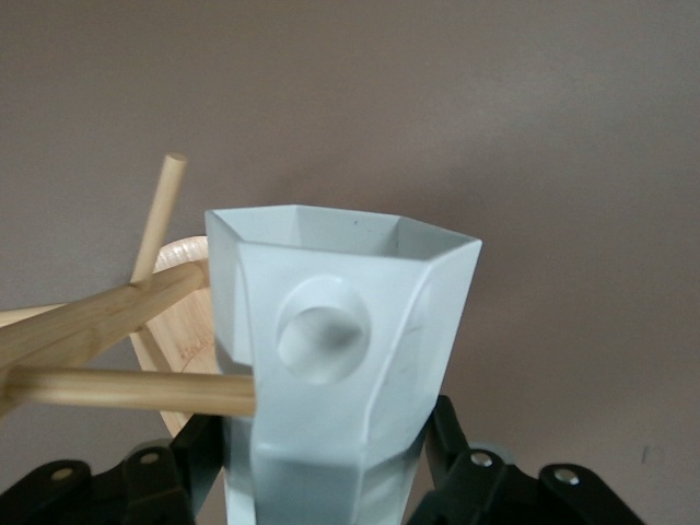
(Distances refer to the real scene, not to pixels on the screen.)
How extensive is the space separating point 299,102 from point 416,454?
0.315m

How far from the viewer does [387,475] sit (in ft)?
0.413

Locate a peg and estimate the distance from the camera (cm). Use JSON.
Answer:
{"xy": [132, 387], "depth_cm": 10.9}

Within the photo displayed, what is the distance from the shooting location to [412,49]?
1.233ft

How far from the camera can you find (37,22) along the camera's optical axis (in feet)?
1.099

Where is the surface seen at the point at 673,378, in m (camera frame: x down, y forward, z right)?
(0.119, 0.445, 0.339)

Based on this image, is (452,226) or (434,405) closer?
(434,405)

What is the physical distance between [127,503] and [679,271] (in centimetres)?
51.9

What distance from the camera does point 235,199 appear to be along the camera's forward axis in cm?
36.9

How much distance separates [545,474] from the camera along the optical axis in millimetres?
106

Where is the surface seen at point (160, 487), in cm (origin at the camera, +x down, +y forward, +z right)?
(5.1, 9.8, -4.5)

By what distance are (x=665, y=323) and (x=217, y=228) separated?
49.1 centimetres

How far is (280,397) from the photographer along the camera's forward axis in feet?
0.347

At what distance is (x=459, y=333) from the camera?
408 mm

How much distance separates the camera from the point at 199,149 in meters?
0.361

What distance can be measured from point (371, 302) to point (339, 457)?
45 mm

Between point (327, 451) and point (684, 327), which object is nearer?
point (327, 451)

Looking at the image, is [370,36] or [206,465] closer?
[206,465]
